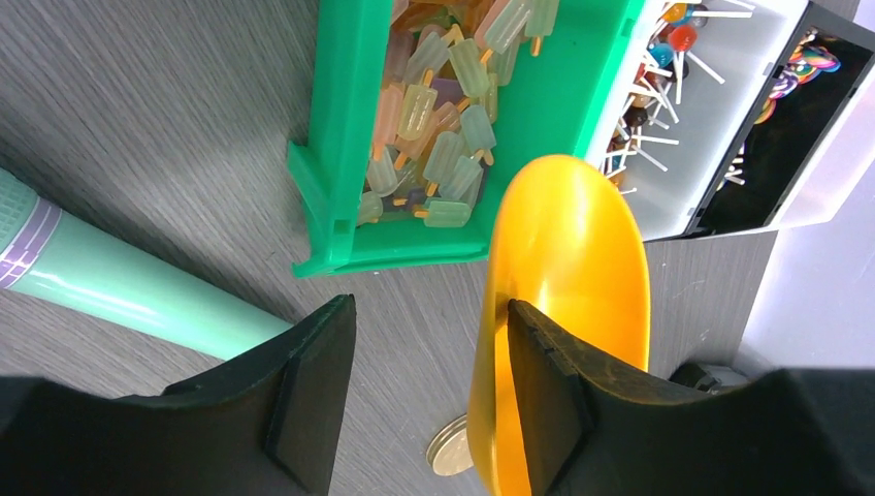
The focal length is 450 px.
With the gripper as reference, the mint-green bottle at 68,266 sits to the left.
In the gripper's forward direction, the gap from the tips to the mint-green bottle at 68,266 measures 2 cm.
